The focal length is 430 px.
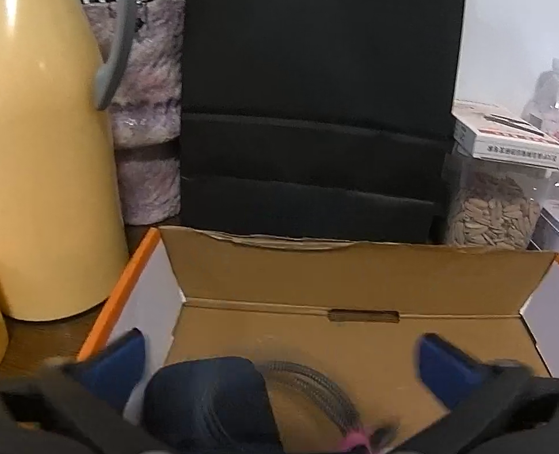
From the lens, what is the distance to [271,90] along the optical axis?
37.6cm

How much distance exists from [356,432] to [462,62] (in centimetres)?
40.9

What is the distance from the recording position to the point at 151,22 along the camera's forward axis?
352mm

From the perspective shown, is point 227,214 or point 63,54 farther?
point 227,214

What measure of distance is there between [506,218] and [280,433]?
306mm

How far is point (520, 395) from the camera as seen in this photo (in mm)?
77

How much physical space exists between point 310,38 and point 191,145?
0.15 meters

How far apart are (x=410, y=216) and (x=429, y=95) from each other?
0.12 meters

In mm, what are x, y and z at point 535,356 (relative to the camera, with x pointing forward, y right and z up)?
(290, 208, -104)

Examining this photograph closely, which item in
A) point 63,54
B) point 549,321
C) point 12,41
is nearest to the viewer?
point 12,41

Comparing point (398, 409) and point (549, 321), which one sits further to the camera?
point (549, 321)

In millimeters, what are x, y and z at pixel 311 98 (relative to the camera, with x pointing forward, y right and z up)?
(375, 28, 116)

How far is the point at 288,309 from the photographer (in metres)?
0.33

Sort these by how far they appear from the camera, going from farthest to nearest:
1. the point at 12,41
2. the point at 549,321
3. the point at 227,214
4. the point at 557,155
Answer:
the point at 227,214, the point at 557,155, the point at 549,321, the point at 12,41

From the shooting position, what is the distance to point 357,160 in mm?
392

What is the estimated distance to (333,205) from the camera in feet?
1.35

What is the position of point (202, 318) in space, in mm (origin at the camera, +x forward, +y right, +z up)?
(320, -59, -70)

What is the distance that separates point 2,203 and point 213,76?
0.22m

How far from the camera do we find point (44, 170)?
26.4 cm

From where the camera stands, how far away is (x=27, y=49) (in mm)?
230

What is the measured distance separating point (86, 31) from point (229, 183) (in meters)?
0.20

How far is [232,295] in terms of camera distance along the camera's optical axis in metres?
0.33

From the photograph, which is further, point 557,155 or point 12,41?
point 557,155
